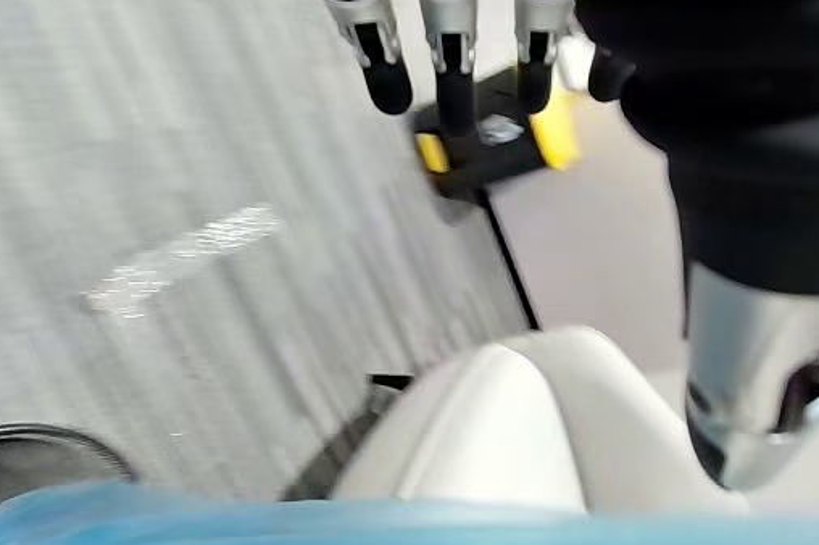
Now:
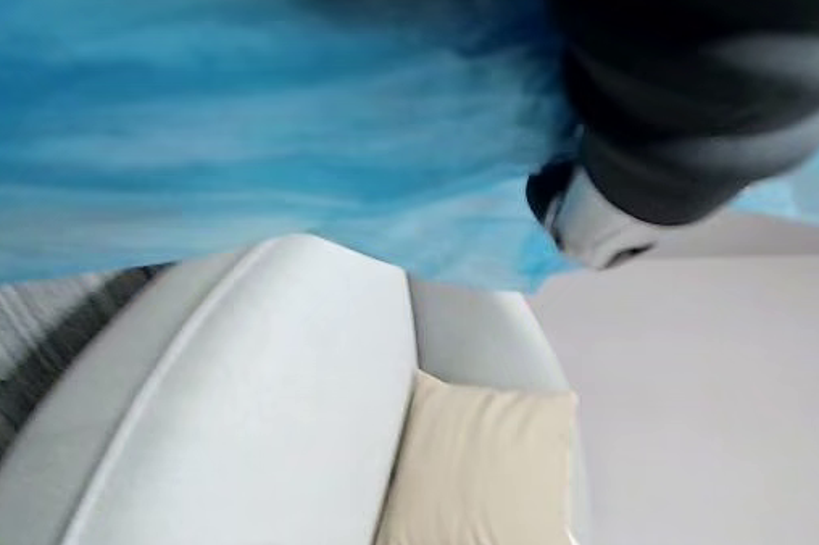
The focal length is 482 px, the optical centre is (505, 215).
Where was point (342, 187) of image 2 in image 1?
out of view
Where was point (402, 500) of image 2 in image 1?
out of view
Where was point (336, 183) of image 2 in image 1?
out of view
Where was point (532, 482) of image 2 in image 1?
out of view
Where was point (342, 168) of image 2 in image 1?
out of view
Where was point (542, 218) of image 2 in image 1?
on the gripper
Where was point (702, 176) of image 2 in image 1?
on the gripper
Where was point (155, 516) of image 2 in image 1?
out of view
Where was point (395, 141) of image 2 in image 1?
out of view
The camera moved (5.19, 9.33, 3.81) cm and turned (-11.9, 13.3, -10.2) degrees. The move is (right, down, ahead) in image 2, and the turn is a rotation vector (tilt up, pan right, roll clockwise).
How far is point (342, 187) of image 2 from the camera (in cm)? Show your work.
Same point in image 1: out of view, so can't triangulate
Depth: about 11.2 cm
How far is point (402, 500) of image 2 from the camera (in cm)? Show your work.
Same point in image 1: out of view, so can't triangulate
Depth: about 75.7 cm
